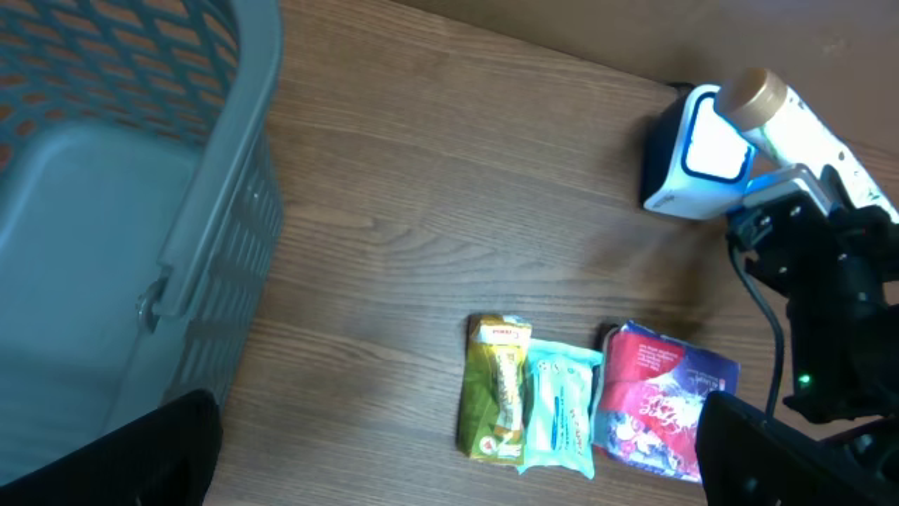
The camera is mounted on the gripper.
the grey plastic shopping basket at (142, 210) distance to camera (inches): 16.7
the grey plastic shopping basket lateral position vs fingertips (inches): left 11.4
